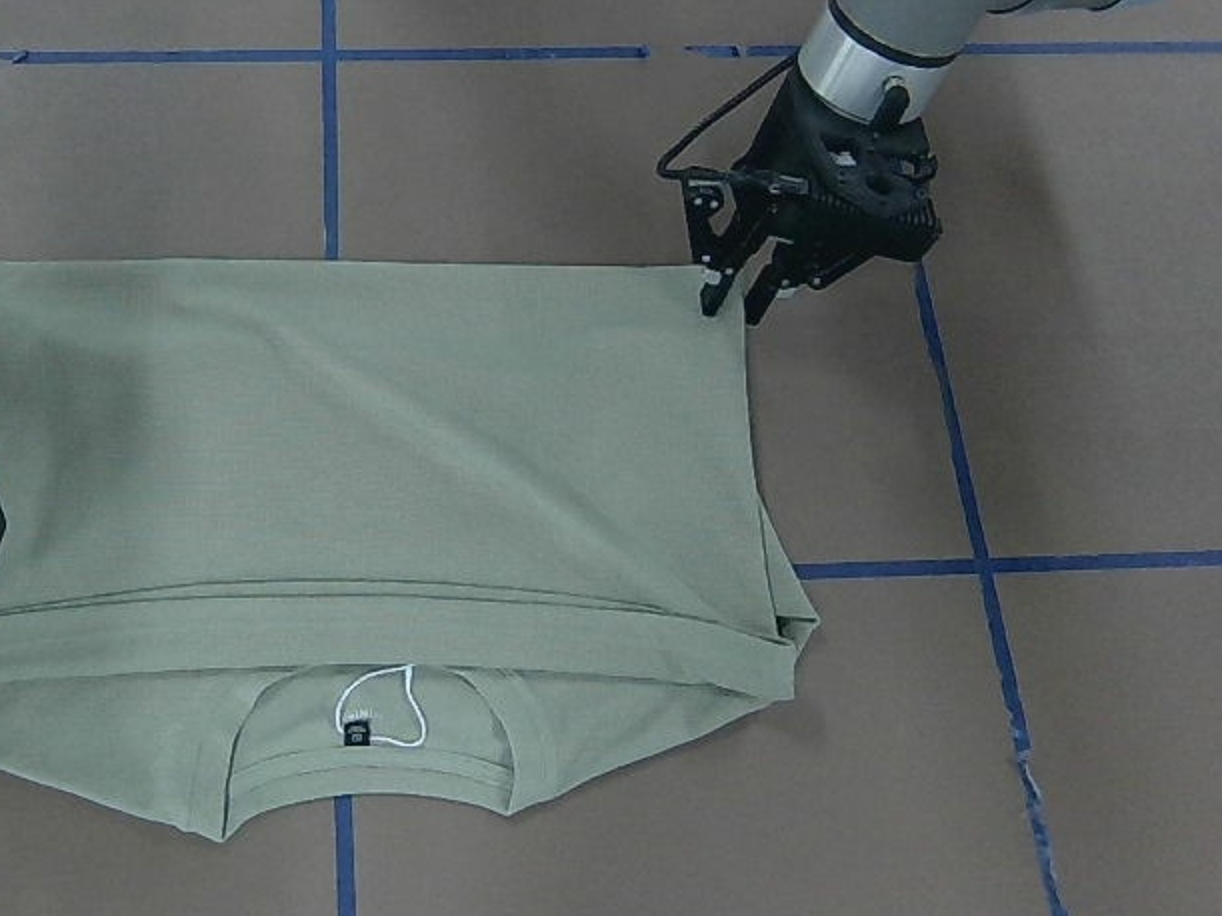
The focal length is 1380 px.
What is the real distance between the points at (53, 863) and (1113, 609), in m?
0.65
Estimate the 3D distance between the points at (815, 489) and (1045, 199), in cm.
28.9
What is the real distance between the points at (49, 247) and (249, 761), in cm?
37.2
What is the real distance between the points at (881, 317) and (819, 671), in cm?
25.2
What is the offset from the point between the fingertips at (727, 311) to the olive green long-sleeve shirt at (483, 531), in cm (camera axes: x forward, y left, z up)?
-6.3, 16.3, -13.9
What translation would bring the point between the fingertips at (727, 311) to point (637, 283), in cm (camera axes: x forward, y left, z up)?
1.0, 5.8, 1.9
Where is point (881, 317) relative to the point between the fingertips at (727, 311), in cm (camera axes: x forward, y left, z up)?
2.1, -10.8, -0.3
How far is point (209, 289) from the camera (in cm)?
90.3
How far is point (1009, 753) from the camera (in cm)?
81.1
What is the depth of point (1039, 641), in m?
0.84
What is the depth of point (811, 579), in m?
0.85
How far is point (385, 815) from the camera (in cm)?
78.3
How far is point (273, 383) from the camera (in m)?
0.88
